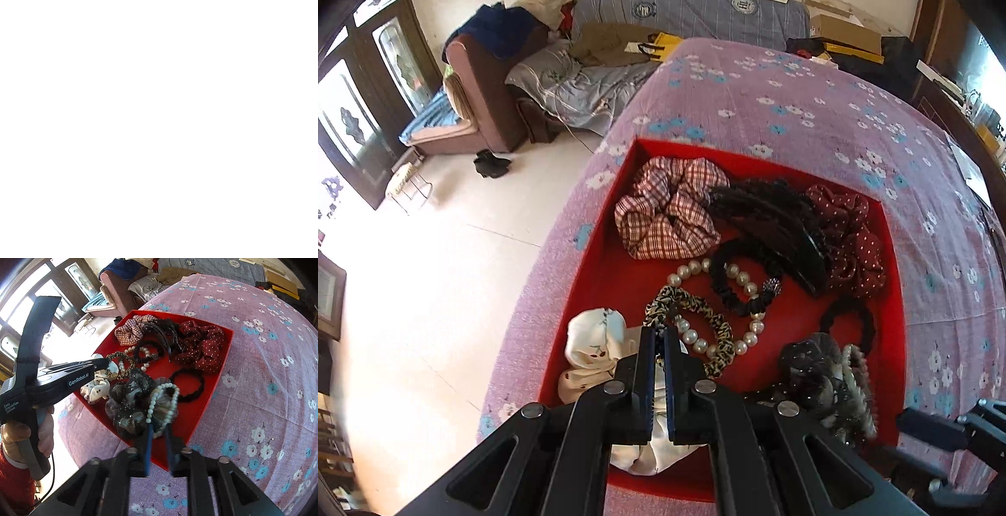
The straight-line distance between the dark tulle scrunchie seen at (131, 395) and the red tray seen at (190, 417) is 86 millimeters.
Checking the red tray seen at (190, 417) against the point at (91, 444), the one with less depth is the red tray seen at (190, 417).
From the viewpoint of this photo, the dark tulle scrunchie seen at (131, 395) is 141 millimeters away.
Seen from the camera, the point at (116, 352) lies at a depth of 212 millimeters.
The point at (93, 340) lies at a distance from the point at (117, 442) of about 2146 millimeters.
